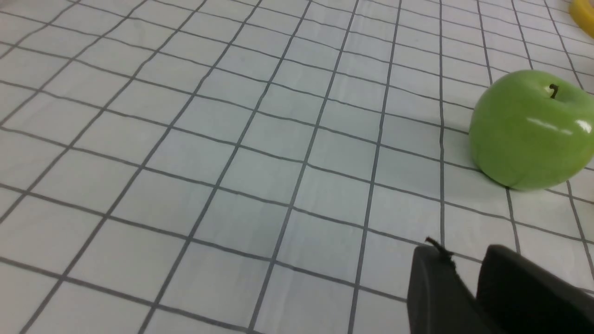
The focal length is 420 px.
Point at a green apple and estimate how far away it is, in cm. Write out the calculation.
Pixel: (532, 116)
Opposite edges: (531, 70), (531, 189)
Size in the image = 189 - 70 = 119 px
Physical size ≈ 8.0 cm
Depth = focal length × physical size / size in the image = 420 × 8.0 / 119 = 28.2 cm
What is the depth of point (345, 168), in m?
0.28
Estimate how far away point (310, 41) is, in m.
0.39
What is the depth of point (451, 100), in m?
0.36
